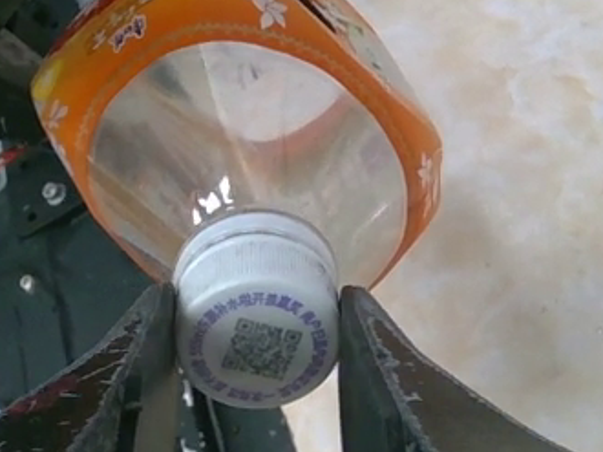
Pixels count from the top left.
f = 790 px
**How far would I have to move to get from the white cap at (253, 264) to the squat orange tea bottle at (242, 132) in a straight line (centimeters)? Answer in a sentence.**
The segment joining the white cap at (253, 264) and the squat orange tea bottle at (242, 132) has a length of 4.3 centimetres.

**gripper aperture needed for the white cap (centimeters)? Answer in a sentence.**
To fit around the white cap, the fingers should spread 2.7 centimetres.

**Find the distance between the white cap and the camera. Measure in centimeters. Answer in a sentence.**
Relative to the camera, the white cap sits at a depth of 13.4 centimetres.

